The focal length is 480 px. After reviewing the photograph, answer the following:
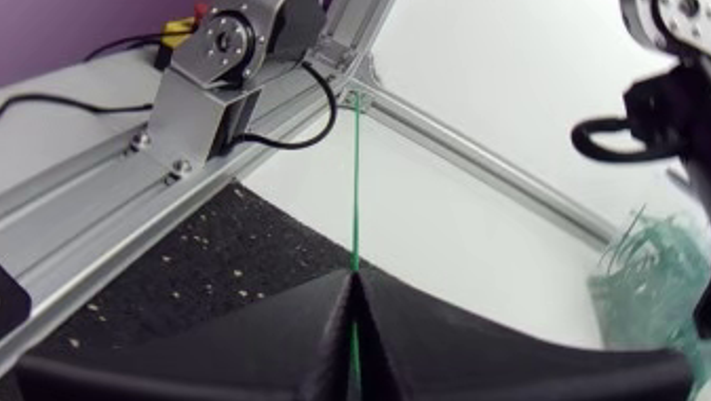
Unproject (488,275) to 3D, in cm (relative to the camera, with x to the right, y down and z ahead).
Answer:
(13.9, 8.1, 48.9)

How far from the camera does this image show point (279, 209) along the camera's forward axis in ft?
1.29

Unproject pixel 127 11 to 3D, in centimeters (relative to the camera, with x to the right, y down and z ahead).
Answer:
(-83.8, -67.1, 151.2)

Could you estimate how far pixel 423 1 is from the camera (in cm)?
66.1

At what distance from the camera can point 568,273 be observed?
1.915ft

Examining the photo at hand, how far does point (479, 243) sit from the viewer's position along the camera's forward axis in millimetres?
540

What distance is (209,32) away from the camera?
11.60 inches

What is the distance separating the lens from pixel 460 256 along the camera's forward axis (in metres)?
0.49

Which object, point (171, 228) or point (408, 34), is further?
point (408, 34)

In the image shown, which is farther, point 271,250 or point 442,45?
point 442,45

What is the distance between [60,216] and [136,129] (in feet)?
0.39

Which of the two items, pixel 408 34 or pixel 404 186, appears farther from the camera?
pixel 408 34

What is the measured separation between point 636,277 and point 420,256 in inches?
9.89

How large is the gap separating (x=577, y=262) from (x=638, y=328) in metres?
0.21

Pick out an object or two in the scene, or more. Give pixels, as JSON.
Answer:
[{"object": "transparent bin", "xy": [659, 300]}]

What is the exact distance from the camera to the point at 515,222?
63.8cm

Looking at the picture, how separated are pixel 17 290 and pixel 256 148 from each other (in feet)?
0.87

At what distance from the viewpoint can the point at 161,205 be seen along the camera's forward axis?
0.29 metres
